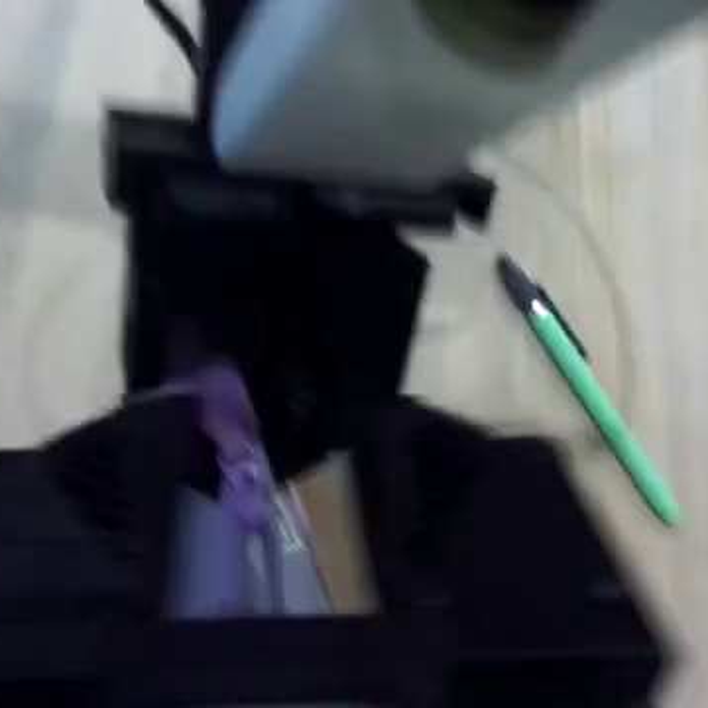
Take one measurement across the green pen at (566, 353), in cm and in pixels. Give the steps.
True size: about 14.7 cm
Edge pixels: (501, 255), (677, 521)
Size in pixels = sqrt((677 - 501)^2 + (521 - 255)^2) = 319 px
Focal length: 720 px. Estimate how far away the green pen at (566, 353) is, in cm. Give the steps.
Depth = focal length * true size / size in pixels = 720 * 14.7 / 319 = 33.2 cm
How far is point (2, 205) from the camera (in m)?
0.350
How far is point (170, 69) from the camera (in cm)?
37.9
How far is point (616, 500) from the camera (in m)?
0.336
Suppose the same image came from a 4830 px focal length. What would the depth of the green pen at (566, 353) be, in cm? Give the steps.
Depth = focal length * true size / size in pixels = 4830 * 14.7 / 319 = 222.6 cm
